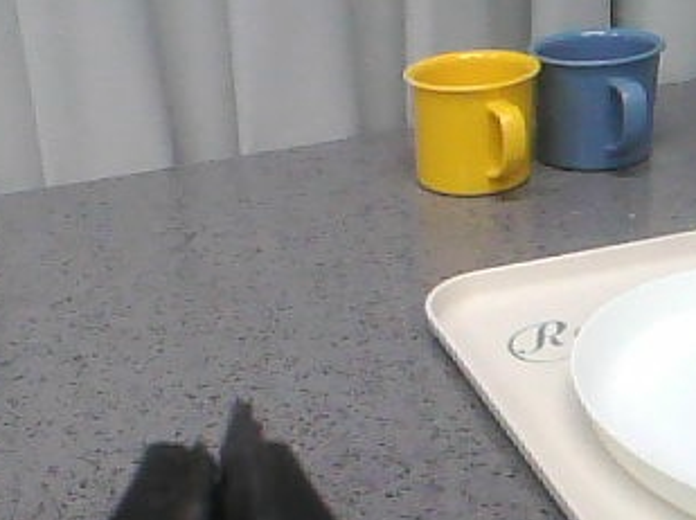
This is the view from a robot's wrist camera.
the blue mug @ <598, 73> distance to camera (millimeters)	626
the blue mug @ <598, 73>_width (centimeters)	6.3
